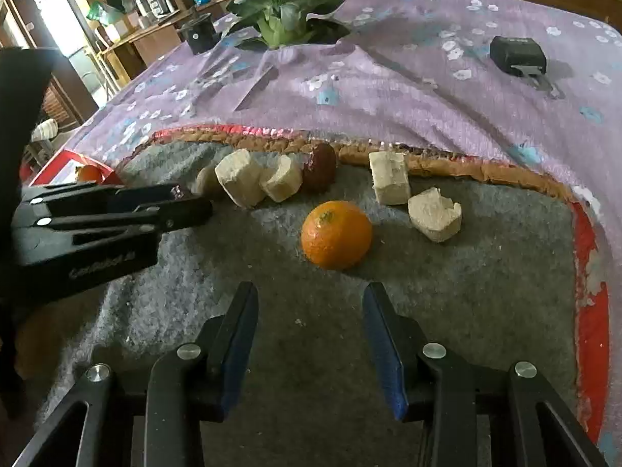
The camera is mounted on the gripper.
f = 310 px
**Question:** Seen from the camera, does the orange @ <334, 237> appear farther or closer than the leafy plant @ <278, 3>?
**Answer:** Closer

**Question:** Does the orange @ <334, 237> measure narrower than 51 millimetres?
**Answer:** Yes

**Question:** is the leafy plant closer to the camera than the grey felt or farther? one word please
**Answer:** Farther

**Question:** With respect to the picture, does the orange @ <334, 237> head down or up to reach the leafy plant?
**Answer:** Up

**Question:** relative to the orange @ <334, 237>, is the grey felt down or up in the photo
**Answer:** Down

